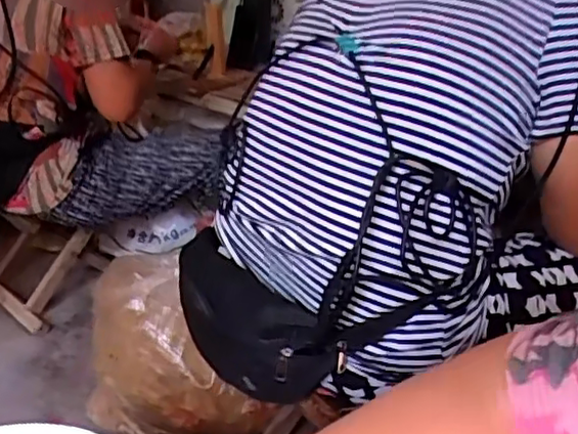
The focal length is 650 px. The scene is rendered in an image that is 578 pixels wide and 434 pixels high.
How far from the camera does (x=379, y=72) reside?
24.93 inches

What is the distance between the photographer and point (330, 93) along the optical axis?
0.659 metres

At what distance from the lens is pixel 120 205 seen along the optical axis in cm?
120.0

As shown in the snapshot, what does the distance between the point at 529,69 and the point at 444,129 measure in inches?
4.39

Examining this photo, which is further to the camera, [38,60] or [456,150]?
[38,60]

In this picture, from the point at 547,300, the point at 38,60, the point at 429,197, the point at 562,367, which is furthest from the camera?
the point at 38,60

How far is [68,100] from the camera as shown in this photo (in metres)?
1.110

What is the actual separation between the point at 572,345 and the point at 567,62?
453 mm

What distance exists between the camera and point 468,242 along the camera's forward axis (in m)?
0.668

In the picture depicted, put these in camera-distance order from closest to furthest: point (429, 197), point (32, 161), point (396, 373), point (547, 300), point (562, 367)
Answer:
point (562, 367), point (429, 197), point (396, 373), point (547, 300), point (32, 161)

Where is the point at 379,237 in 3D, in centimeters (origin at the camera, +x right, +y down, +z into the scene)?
(8.8, 2.1, 63.7)

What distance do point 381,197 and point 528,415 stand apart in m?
0.351

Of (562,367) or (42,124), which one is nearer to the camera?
(562,367)

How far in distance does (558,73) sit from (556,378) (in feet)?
1.493

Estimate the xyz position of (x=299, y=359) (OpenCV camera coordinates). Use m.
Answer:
(0.011, 0.149, 0.680)

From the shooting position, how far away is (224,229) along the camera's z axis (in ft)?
2.568

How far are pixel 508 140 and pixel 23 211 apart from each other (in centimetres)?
85.2

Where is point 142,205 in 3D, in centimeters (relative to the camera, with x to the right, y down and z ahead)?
(-27.6, -2.2, 122.8)

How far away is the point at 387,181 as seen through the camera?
0.626 m

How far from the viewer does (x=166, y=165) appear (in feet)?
3.999

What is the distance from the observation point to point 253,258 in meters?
0.739

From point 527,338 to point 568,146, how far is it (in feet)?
1.455
